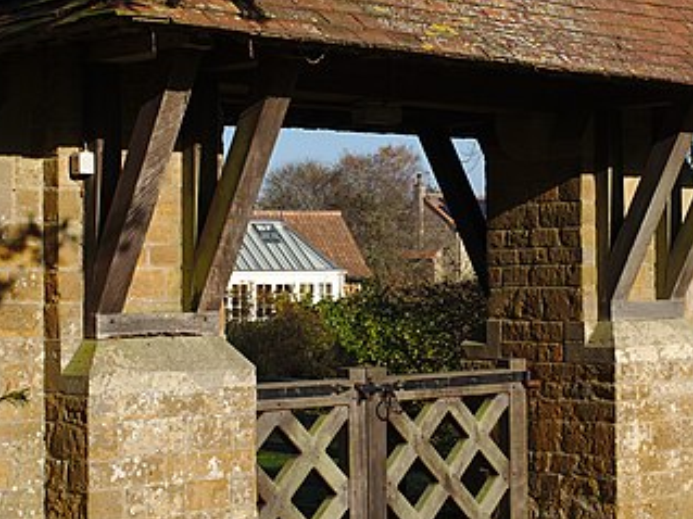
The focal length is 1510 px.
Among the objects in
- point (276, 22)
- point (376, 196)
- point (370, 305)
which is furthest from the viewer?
point (376, 196)

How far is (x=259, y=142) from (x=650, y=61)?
2.55m

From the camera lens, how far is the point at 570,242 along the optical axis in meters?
9.39

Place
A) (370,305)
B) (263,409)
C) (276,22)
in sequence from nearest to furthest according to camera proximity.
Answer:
(276,22), (263,409), (370,305)

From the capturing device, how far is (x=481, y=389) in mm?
9363

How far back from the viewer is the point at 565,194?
371 inches

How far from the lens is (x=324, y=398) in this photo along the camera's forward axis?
8.49 m

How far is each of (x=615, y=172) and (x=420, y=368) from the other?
25.6 feet

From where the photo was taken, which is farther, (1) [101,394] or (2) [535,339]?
(2) [535,339]

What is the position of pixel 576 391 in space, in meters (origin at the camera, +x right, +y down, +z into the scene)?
(1.45, 0.83, 9.41)

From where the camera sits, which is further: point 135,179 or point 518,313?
point 518,313

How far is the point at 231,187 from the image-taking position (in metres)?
7.27

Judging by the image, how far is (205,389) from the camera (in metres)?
7.49

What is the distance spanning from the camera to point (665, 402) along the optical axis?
373 inches

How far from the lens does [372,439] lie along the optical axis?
872 centimetres

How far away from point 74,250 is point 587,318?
3409 mm

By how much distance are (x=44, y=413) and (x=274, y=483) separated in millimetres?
1458

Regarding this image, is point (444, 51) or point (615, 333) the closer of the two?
point (444, 51)

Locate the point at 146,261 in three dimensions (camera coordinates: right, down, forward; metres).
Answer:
(-0.98, 0.01, 7.57)

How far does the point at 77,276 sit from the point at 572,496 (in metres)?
3.66

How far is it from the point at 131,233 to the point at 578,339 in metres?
3.34

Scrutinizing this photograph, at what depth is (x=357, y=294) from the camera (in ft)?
65.7

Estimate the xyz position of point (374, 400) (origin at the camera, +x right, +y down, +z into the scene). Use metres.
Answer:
(0.17, 0.81, 8.72)
